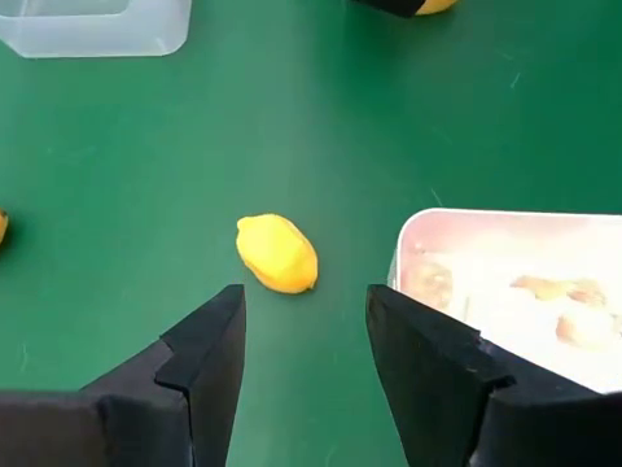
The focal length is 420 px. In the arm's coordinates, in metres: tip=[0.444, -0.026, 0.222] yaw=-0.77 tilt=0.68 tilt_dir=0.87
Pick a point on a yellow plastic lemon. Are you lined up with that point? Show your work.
Yellow plastic lemon: pixel (276, 252)
Going straight down, the gripper lands at: (301, 358)
Error right in the picture ≈ -0.016 m
Error up in the picture ≈ 0.068 m
Picture right, in the arm's axes = (cos(yaw), sin(yaw)) = (cos(-0.77), sin(-0.77)) = (0.718, -0.696)
Picture up, in the arm's axes = (-sin(yaw), cos(yaw)) = (0.696, 0.718)
Move = error right × picture right + error up × picture up = -0.016 × (0.718, -0.696) + 0.068 × (0.696, 0.718) = (0.036, 0.060) m
Target = tip + move = (0.444, -0.026) + (0.036, 0.060) = (0.480, 0.034) m
Length of the move = √(0.036² + 0.060²) = 0.070 m
Lined up (within 0.02 m)? 0.070 ≥ 0.02, so no
